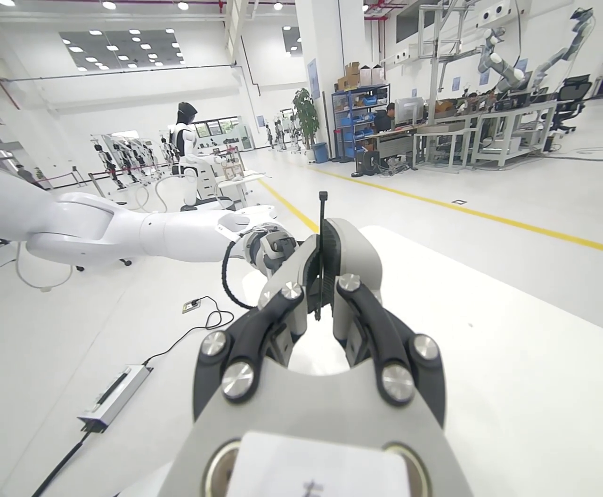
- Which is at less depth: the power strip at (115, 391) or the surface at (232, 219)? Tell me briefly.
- Closer: the surface at (232, 219)
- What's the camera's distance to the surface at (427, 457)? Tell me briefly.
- That's 48 millimetres.
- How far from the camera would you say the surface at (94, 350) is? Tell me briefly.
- The camera is 1373 millimetres from the surface at (94, 350).
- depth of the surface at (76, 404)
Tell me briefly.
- 1076 millimetres or so.
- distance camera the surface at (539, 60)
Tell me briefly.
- The surface at (539, 60) sits about 3713 millimetres away.
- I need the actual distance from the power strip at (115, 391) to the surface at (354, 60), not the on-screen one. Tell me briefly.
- The distance is about 6517 millimetres.
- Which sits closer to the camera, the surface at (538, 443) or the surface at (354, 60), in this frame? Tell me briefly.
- The nearer one is the surface at (538, 443).
